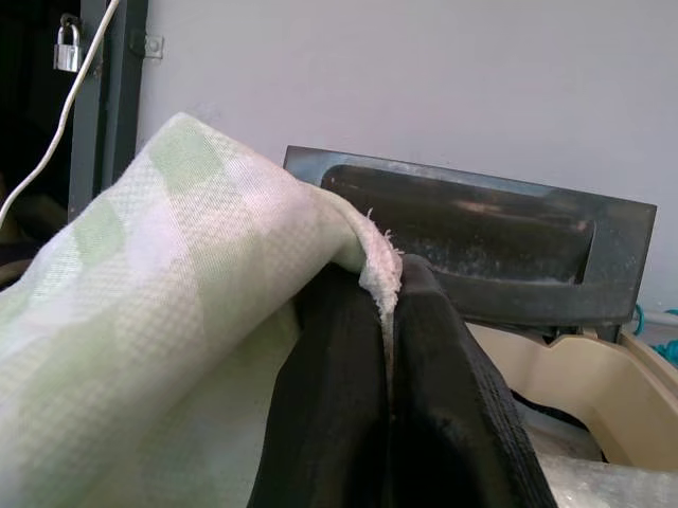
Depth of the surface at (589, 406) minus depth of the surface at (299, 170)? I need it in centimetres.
approximately -12.9 centimetres
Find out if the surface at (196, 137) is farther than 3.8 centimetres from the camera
yep
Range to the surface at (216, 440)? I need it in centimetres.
approximately 8.1 centimetres
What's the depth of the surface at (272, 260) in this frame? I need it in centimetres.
approximately 6.6 centimetres
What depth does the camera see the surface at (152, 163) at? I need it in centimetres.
approximately 7.5 centimetres
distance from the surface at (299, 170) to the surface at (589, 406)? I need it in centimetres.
approximately 47.0 centimetres
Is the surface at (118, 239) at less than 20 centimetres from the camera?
yep
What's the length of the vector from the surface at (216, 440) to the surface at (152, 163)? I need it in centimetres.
approximately 5.3 centimetres
